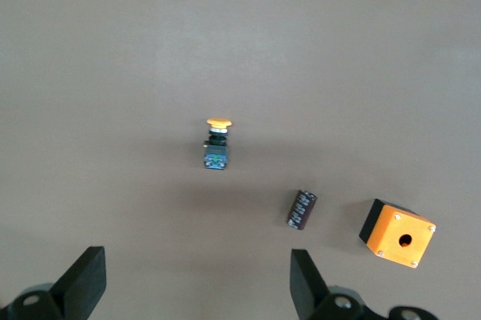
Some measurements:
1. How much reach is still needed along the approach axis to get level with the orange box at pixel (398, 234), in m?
The orange box at pixel (398, 234): 0.310 m.
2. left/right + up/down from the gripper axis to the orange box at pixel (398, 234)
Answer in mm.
It's 289 mm right and 122 mm down in the gripper's frame.
